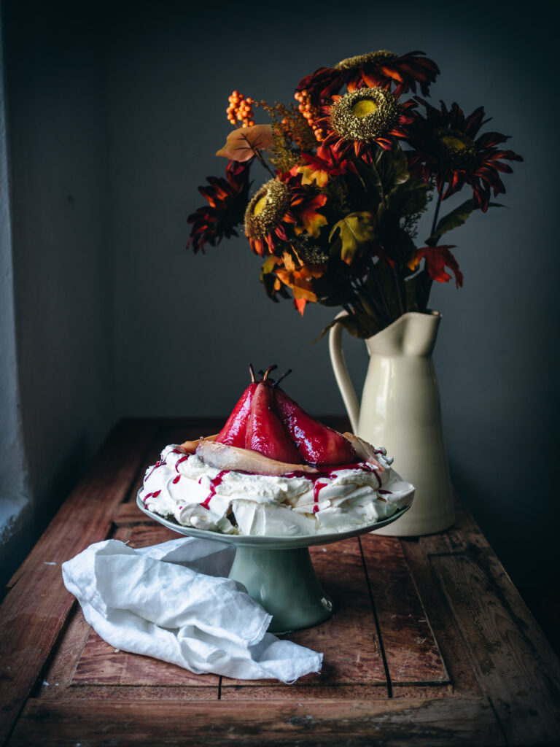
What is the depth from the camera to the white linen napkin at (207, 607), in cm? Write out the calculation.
Opposite edges: (77, 602), (321, 654)
Physical span across the view ≈ 27.4 cm
Span in the image = √((321 - 77)² + (654 - 602)²) = 249 px
Focal length ≈ 670 px
Distance from the camera = focal length · physical span / span in the image = 670 · 27.4 / 249 = 73.7 cm
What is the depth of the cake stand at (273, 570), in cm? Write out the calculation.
Opposite edges: (135, 500), (406, 512)
Physical span across the view ≈ 32.4 cm
Span in the image = √((406 - 135)² + (512 - 500)²) = 271 px
Distance from the camera = focal length · physical span / span in the image = 670 · 32.4 / 271 = 80.1 cm
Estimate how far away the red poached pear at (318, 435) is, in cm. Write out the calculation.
Opposite edges: (273, 394), (357, 459)
Physical span across the view ≈ 12.5 cm
Span in the image = √((357 - 273)² + (459 - 394)²) = 106 px
Distance from the camera = focal length · physical span / span in the image = 670 · 12.5 / 106 = 79.0 cm
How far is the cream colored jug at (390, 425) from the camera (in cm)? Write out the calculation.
Opposite edges: (404, 314), (421, 535)
Physical span across the view ≈ 34.9 cm
Span in the image = √((421 - 404)² + (535 - 314)²) = 222 px
Distance from the camera = focal length · physical span / span in the image = 670 · 34.9 / 222 = 105.3 cm
